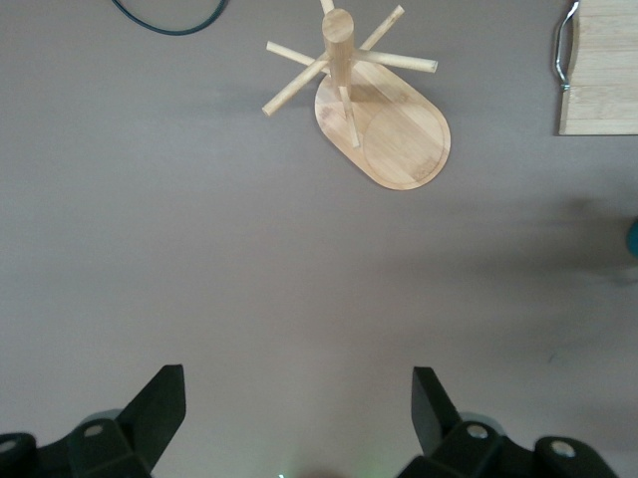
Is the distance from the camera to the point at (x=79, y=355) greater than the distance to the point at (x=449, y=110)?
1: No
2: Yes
2
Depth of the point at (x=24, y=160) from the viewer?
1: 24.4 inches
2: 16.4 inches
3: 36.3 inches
1
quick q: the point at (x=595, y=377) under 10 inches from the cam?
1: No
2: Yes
1
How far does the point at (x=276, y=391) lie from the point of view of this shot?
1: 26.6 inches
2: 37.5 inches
1
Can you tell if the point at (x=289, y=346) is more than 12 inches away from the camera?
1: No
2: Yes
2
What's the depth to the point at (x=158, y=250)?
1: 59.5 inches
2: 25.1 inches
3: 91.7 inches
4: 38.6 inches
2
